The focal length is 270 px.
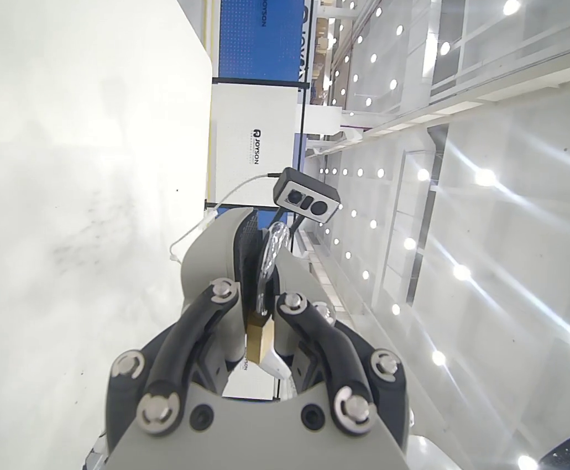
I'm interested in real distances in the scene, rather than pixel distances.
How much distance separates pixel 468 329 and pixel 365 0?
6.003 m

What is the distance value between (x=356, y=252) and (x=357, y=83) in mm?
3851

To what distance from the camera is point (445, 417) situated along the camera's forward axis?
4.340m

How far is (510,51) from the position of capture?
319.7 centimetres

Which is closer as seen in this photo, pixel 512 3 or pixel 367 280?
pixel 512 3

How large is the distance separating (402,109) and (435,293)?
3.272 metres

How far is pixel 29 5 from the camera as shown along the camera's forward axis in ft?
0.486

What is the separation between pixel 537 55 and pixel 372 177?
3301 millimetres

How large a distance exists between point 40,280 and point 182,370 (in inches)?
8.19

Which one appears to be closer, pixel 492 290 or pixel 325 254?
pixel 492 290

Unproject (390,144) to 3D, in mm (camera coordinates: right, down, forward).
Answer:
(2121, -1817, 5425)

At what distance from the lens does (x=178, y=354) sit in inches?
2.76

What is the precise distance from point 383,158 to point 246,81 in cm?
373.8

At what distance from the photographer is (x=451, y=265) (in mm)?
4265

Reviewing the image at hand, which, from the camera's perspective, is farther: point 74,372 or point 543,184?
point 543,184

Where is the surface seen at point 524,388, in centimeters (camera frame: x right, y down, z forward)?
(300.3, 191.9, 326.4)

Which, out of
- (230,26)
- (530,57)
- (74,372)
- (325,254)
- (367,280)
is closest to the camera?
(74,372)

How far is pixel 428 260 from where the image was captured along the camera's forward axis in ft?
15.306

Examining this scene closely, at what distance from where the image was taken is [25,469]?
0.179m

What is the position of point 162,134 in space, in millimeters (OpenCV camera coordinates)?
(-191, -158, 394)

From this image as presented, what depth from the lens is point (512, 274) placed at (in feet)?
11.317

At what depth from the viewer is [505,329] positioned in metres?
3.515

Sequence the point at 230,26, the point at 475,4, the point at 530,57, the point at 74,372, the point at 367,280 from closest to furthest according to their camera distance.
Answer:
the point at 74,372 → the point at 230,26 → the point at 530,57 → the point at 475,4 → the point at 367,280
